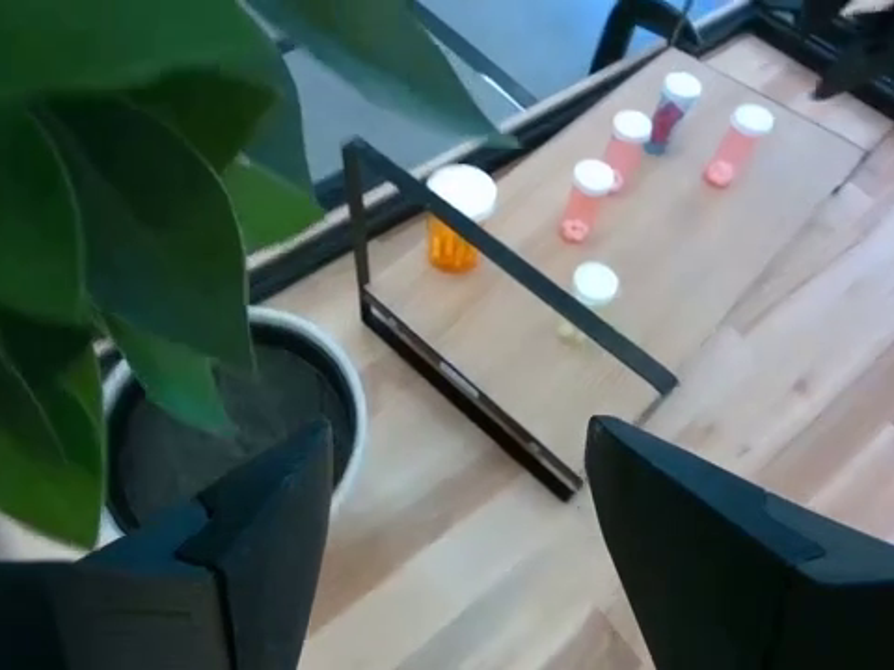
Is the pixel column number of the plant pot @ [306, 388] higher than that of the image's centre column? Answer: no
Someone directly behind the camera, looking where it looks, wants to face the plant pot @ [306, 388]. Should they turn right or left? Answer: left
